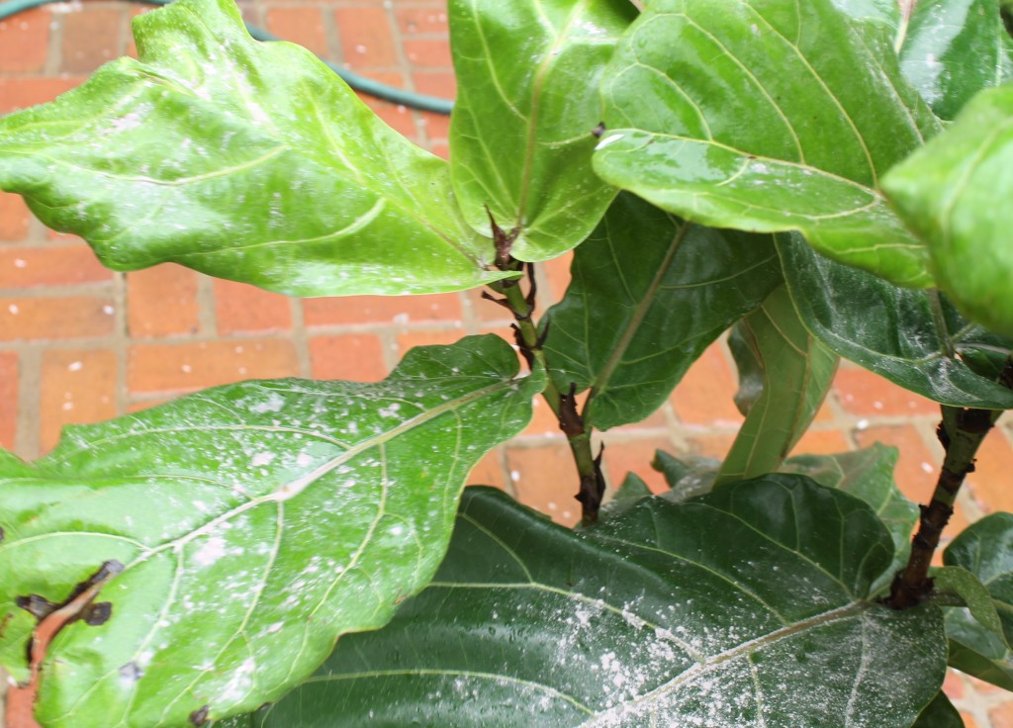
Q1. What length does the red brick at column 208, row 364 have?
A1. It's about 19.5 centimeters long.

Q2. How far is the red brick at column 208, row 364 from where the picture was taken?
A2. 170.4 centimeters from the camera.

